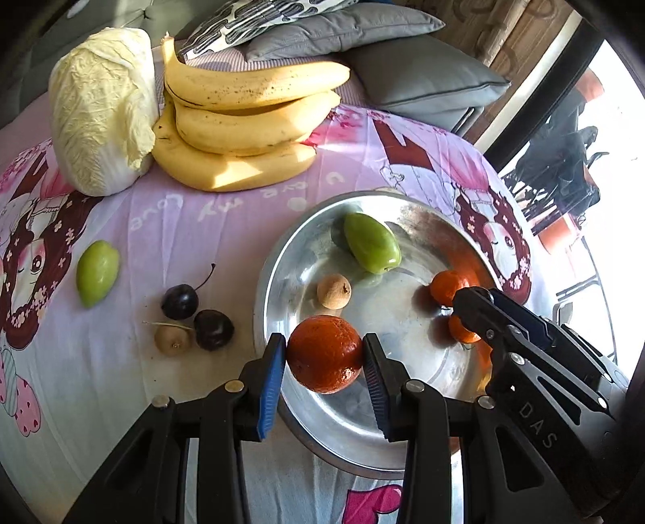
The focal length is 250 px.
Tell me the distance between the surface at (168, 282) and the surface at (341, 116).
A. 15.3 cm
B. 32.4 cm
B. 32.4 cm
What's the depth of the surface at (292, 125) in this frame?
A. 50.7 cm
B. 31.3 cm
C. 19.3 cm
C. 19.3 cm
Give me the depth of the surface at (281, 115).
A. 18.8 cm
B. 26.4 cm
A. 18.8 cm
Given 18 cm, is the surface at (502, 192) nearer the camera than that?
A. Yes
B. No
B. No
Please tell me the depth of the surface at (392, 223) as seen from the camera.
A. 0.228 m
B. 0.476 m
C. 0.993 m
A. 0.228 m
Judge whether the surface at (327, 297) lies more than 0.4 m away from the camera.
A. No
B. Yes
A. No
